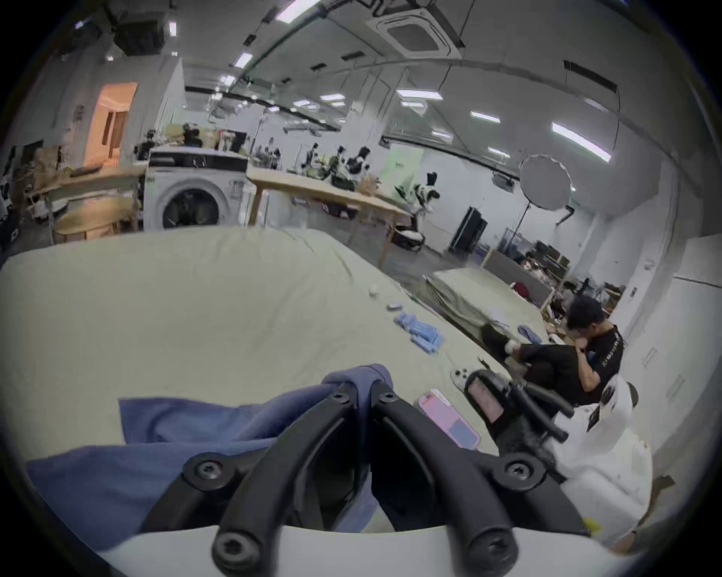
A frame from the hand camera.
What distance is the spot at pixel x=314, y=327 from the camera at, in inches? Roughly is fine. 18 in
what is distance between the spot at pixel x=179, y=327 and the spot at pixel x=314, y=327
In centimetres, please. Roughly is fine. 29 cm
